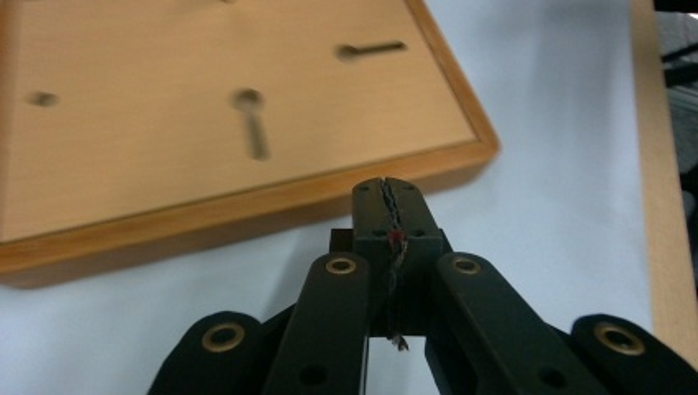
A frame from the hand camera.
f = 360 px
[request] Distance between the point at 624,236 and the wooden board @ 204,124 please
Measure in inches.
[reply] Around 6.6 inches.
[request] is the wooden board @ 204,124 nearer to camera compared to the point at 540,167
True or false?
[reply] True.
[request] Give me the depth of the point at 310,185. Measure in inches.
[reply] Around 4.7 inches.
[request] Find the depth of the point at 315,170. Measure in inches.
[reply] Around 4.8 inches.
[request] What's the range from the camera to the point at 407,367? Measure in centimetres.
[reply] Around 11.4 centimetres.
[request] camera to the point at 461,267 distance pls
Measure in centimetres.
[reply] Around 7.0 centimetres.
